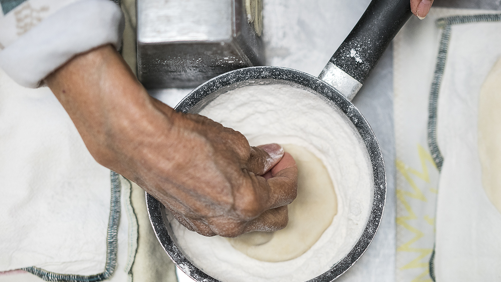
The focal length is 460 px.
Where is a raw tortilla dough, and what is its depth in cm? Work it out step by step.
Position in the image: (299, 213)
Endpoints: (268, 261), (325, 168)
Apparent span = √((325 − 268)² + (261 − 168)²) = 109 px
Real span ≈ 10.3 cm
Distance = focal length × real span ÷ apparent span = 460 × 10.3 ÷ 109 = 43.5 cm
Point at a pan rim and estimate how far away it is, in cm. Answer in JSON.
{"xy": [370, 150], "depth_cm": 37.3}
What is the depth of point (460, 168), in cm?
46.5
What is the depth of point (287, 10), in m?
0.483
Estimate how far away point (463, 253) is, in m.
0.458
